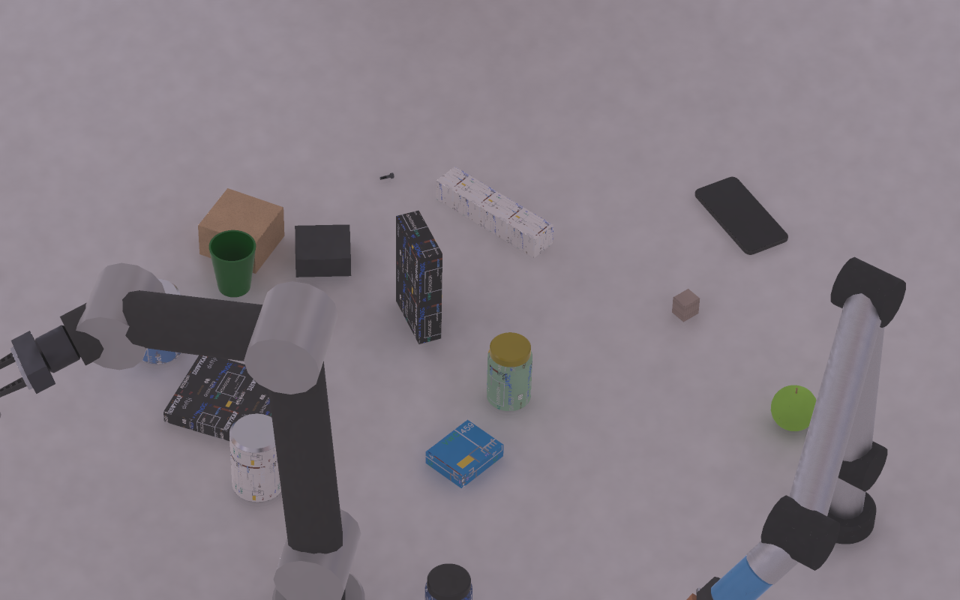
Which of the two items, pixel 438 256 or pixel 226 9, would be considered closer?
pixel 438 256

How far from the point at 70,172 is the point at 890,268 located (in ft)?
4.162

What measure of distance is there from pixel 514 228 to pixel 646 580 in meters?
0.686

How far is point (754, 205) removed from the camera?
192.78 inches

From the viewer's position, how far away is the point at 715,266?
4809 millimetres

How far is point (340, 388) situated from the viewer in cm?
461.3

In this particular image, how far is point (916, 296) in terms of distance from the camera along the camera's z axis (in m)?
4.771

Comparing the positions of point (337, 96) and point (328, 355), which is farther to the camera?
point (337, 96)

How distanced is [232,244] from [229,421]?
0.328m

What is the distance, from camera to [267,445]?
14.368 ft

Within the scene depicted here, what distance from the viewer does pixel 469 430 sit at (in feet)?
14.836

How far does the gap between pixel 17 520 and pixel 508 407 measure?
0.716 meters

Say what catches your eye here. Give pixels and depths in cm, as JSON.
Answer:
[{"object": "cup", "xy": [232, 262], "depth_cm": 467.8}, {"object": "jar", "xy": [509, 372], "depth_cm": 452.2}]

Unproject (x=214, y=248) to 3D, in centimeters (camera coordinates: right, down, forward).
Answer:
(-39.3, -7.6, 472.2)

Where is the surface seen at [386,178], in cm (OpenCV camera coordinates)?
(-14.4, -18.9, 493.2)

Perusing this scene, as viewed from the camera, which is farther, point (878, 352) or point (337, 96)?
point (337, 96)

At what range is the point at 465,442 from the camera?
4.505 meters

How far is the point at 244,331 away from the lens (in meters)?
3.953
